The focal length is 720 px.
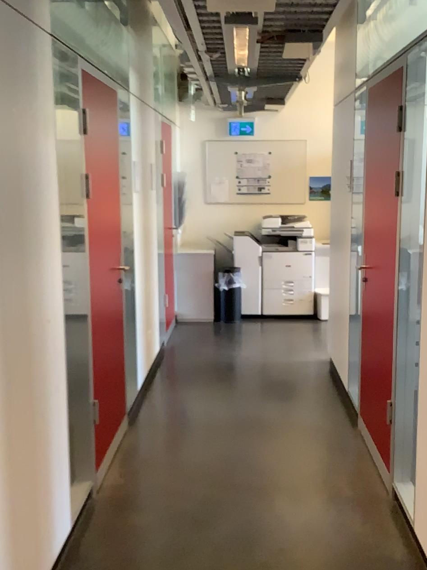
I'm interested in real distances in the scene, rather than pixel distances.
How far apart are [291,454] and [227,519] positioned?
88cm

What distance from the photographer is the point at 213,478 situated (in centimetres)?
384

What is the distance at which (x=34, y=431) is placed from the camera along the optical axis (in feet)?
8.58

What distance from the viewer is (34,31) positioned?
2609mm

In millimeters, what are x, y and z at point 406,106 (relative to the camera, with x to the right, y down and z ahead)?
(872, -805, 3245)

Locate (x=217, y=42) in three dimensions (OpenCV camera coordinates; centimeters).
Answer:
(2, -127, 378)

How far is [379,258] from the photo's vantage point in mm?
3646

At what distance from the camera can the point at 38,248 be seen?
2677 millimetres

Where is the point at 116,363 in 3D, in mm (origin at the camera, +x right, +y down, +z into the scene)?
(-502, 405, 3743)

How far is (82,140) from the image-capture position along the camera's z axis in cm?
344

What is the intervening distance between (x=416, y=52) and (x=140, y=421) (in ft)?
9.55

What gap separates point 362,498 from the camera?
11.7 feet

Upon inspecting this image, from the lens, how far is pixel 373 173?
361 centimetres

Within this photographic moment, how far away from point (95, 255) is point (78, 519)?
1236 mm

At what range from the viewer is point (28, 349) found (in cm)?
260
